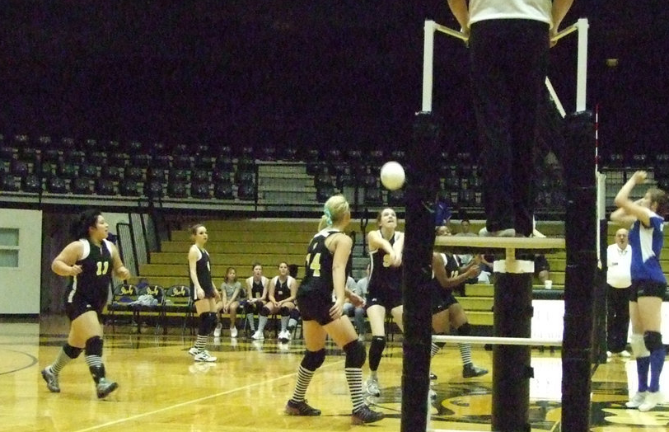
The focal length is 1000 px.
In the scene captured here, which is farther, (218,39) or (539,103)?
(218,39)

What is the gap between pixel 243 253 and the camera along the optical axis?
930 inches

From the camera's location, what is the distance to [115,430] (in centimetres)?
736

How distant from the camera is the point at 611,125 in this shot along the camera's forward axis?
90.2 feet

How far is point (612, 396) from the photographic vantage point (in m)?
10.0

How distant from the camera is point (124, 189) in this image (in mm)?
25319

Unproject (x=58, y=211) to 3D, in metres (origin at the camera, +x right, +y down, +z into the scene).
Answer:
(-6.94, -0.11, 25.17)

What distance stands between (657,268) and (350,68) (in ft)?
63.8

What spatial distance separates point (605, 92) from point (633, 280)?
64.5 ft

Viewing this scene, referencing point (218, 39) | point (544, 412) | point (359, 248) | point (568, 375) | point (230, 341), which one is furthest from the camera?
point (218, 39)

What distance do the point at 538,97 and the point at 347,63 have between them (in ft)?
77.0

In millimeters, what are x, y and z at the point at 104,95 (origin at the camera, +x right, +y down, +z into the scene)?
(-6564, -3441, 28478)

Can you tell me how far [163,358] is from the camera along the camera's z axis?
14.1 meters

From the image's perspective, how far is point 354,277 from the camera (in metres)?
21.2

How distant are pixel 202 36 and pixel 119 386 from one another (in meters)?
17.3

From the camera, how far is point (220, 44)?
26.8 m

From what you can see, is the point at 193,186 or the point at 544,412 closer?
the point at 544,412

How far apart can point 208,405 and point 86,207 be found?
662 inches

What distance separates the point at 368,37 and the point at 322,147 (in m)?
3.84

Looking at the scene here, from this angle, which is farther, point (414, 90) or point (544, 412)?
point (414, 90)

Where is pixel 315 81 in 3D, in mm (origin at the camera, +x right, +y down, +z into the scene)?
(-525, -3811, 28368)

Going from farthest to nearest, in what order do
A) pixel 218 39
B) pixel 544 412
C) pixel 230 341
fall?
1. pixel 218 39
2. pixel 230 341
3. pixel 544 412

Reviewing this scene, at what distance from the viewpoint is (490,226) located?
4303 millimetres
